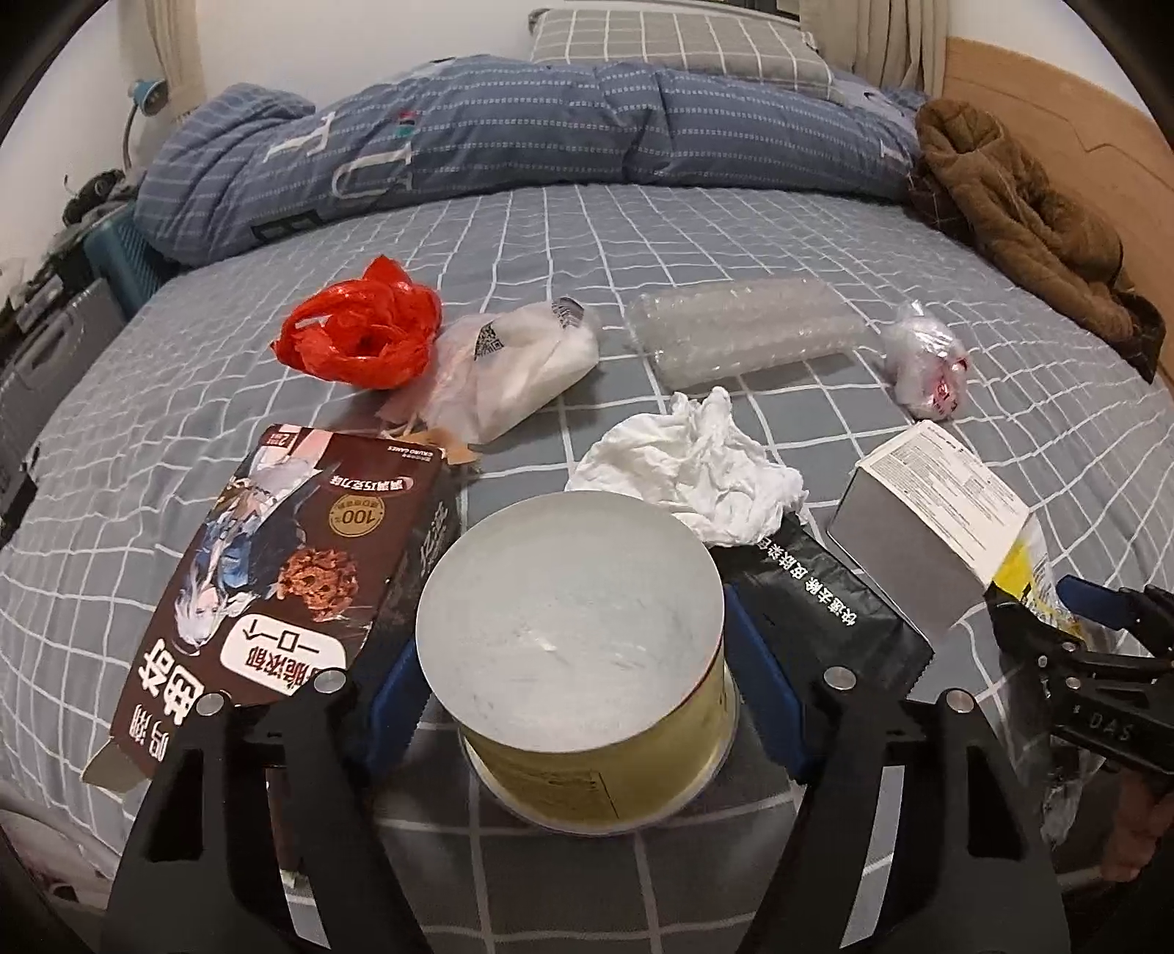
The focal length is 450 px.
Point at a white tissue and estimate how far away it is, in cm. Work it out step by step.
Pixel: (687, 461)
Opposite edges: (627, 419), (739, 544)
Span in the image = √((739 − 627)² + (544 − 419)²) = 168 px
Physical span ≈ 6.2 cm
Depth = focal length × physical span / span in the image = 450 × 6.2 / 168 = 16.6 cm
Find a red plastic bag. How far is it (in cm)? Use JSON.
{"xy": [365, 332], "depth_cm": 16.3}
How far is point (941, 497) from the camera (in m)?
0.131
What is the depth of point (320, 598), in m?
0.113
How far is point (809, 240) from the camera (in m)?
0.442
